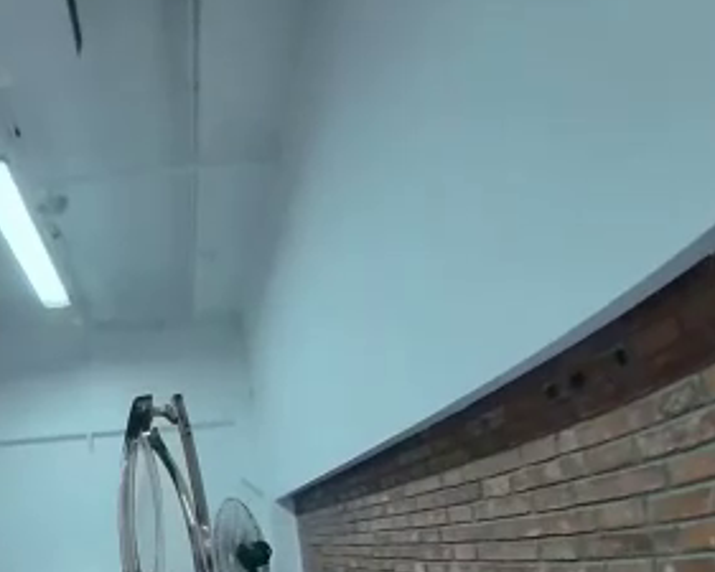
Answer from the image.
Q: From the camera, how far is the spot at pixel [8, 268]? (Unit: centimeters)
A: Close to 207 centimeters.
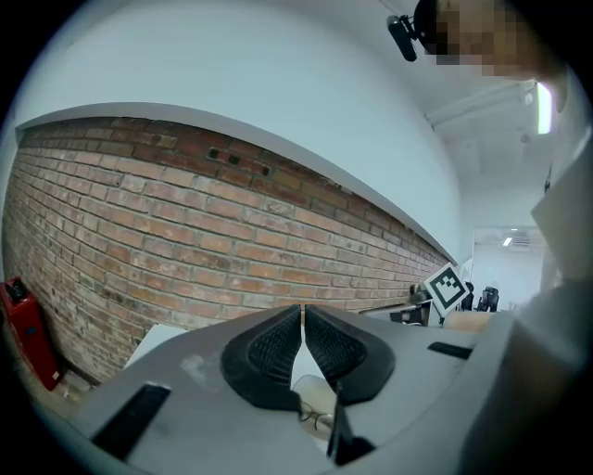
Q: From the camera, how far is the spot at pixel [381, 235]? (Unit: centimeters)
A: Close to 73 centimeters.
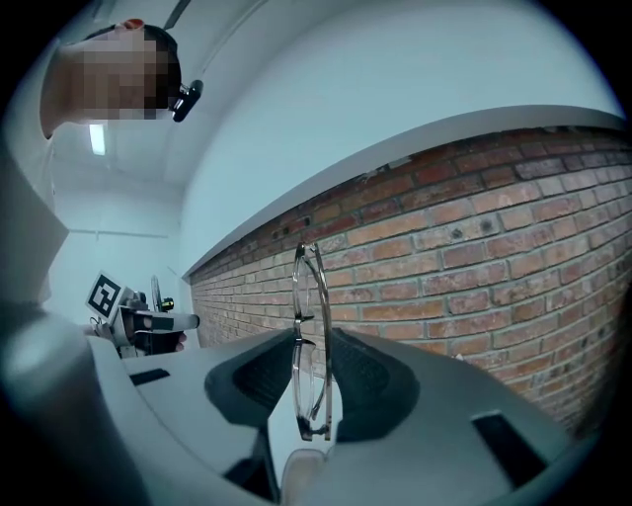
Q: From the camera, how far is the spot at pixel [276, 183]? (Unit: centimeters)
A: Close to 46 centimeters.
